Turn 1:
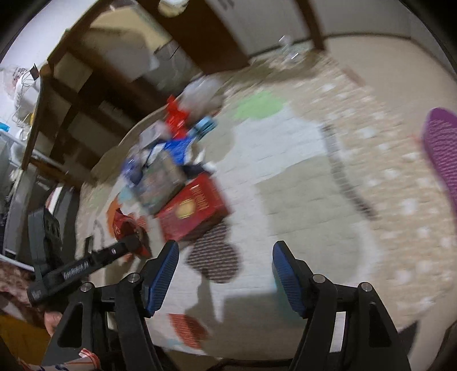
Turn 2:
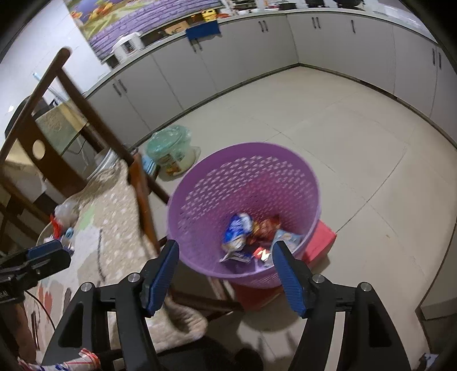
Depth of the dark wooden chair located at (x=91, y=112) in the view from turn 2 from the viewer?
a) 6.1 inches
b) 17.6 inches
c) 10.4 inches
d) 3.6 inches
c
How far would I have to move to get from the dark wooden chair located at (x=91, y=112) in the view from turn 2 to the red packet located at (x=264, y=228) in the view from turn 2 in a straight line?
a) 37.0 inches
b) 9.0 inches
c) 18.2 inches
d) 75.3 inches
c
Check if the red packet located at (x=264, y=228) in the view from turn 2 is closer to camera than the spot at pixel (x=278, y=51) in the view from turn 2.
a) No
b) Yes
b
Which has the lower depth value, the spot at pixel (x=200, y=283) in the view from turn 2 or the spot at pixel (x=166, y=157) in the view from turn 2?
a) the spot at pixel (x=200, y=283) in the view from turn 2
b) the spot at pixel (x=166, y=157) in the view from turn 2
a
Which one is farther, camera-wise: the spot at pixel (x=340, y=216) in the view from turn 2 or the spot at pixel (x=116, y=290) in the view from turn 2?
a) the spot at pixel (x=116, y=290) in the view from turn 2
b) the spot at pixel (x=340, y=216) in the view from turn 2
b
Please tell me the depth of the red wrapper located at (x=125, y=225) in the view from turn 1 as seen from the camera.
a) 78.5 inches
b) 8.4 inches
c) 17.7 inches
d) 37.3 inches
b
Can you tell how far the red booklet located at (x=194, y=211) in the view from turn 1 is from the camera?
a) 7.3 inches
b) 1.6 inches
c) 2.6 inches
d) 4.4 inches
a
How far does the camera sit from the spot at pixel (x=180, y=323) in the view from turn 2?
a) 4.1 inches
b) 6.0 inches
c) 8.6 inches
b
